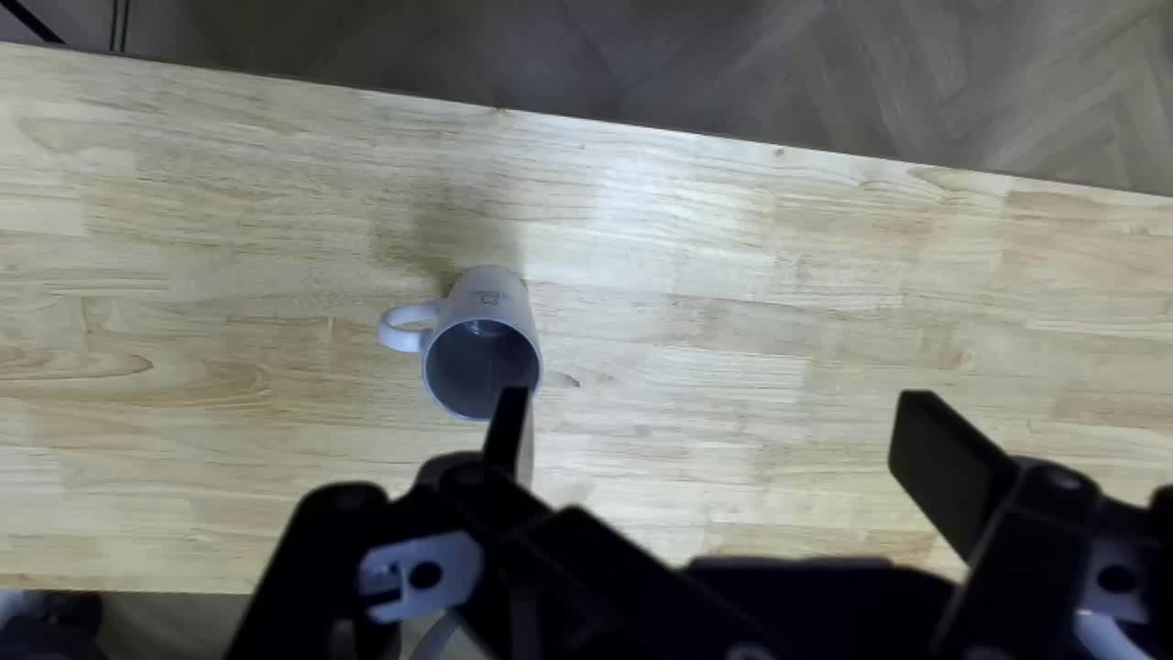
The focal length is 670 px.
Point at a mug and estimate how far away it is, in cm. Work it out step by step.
Location: (494, 291)
Endpoints: (423, 373), (533, 315)
Size in the image = √((533 − 423)² + (373 − 315)²) = 124 px
Real size ≈ 8.8 cm
Distance from the camera = focal length × real size / size in the image = 670 × 8.8 / 124 = 47.5 cm
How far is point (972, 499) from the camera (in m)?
0.128
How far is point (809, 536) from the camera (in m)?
0.745
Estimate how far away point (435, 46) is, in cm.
119.5
